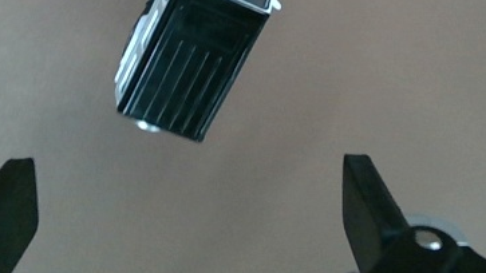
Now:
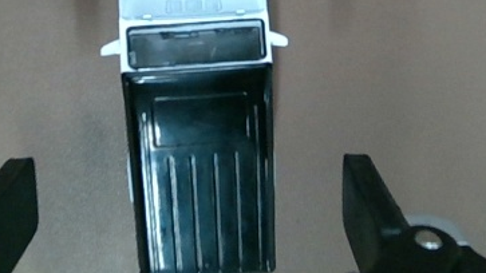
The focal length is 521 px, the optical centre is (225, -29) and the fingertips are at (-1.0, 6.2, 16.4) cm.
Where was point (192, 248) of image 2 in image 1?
[160, 103]
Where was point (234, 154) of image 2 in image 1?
[219, 58]
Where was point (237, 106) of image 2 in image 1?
[236, 29]
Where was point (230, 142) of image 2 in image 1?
[221, 49]
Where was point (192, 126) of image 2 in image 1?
[204, 28]
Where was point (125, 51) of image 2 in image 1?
out of view
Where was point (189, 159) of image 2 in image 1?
[192, 47]
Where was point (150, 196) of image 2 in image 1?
[154, 58]
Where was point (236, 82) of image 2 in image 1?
[243, 15]
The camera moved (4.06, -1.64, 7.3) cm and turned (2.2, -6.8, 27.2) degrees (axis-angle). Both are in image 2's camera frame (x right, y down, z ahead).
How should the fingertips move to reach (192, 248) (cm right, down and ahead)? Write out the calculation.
Same point in image 1: (160, 103)
Lens distortion: small
With the camera's turn undone = (160, 103) rotated by (-2.2, 6.8, -27.2) degrees = (292, 125)
Disparity in y = 125 - 248 = -123 px
Pixels from centre = 125 - (-29) = 154 px
Depth = (focal length × move down - pixels from centre × move ahead) / disparity = (521 × (-1.64) - 154 × 7.3) / (-123) = (-854.44 - 1124.2) / (-123) = -1978.64 / (-123) = 16.1 cm
Right of the camera = (x - centre x) × depth / focal length = (192 - 225) × 16.1 / 521 = -1.0 cm
Down from the camera = (y - centre y) × depth / focal length = (248 - (-29)) × 16.1 / 521 = 8.6 cm
From the fingertips = (right, down, depth) - fingertips = (-1.0, 8.6, 16.1) - (-1.0, 6.2, 16.4) = (0.0, 2.4, -0.3) cm
Between the fingers? no
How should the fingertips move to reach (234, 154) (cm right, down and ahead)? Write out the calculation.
Same point in image 1: (219, 58)
Lens distortion: small
With the camera's turn undone = (219, 58) rotated by (-2.2, 6.8, -27.2) degrees = (325, 57)
Disparity in y = 57 - 154 = -97 px
Pixels from centre = 57 - (-29) = 86 px
Depth = (focal length × move down - pixels from centre × move ahead) / disparity = (521 × (-1.64) - 86 × 7.3) / (-97) = (-854.44 - 627.8) / (-97) = -1482.24 / (-97) = 15.3 cm
Right of the camera = (x - centre x) × depth / focal length = (234 - 225) × 15.3 / 521 = 0.3 cm
Down from the camera = (y - centre y) × depth / focal length = (154 - (-29)) × 15.3 / 521 = 5.4 cm
From the fingertips = (right, down, depth) - fingertips = (0.3, 5.4, 15.3) - (-1.0, 6.2, 16.4) = (1.3, -0.8, -1.1) cm
Between the fingers? yes
